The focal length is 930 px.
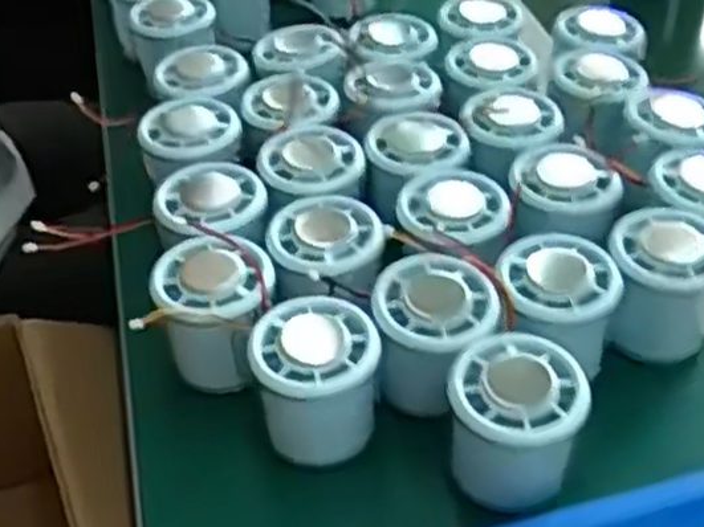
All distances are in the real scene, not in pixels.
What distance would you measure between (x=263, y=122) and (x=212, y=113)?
3.2 cm

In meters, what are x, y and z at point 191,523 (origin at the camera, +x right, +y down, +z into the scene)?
(-0.083, 0.134, 0.484)

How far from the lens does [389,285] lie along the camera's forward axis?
0.43 meters

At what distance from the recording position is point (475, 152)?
50.9cm

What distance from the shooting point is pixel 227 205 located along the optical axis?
482 millimetres

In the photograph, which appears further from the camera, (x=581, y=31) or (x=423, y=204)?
(x=581, y=31)

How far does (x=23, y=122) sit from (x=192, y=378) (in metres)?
0.65

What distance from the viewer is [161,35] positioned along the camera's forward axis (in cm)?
62.5

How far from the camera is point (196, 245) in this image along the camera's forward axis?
45.9 cm

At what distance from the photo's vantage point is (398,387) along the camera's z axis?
427 millimetres

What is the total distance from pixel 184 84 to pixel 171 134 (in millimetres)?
50

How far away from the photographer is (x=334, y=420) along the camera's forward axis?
0.41 metres

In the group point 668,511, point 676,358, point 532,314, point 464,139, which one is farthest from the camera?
point 464,139

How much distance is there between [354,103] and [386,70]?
0.141 feet

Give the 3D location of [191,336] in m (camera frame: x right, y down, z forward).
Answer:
(-0.074, 0.034, 0.431)

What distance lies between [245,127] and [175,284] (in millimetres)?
133

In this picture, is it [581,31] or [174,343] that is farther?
[581,31]

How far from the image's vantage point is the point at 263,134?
540mm

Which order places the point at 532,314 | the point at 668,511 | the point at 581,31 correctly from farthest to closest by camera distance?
the point at 581,31 → the point at 532,314 → the point at 668,511

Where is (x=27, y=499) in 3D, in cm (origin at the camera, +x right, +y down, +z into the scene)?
(-25.9, 18.9, 75.4)

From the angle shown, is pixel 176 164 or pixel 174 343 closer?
pixel 174 343

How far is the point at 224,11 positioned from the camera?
0.67m

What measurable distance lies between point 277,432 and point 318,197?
0.13 metres
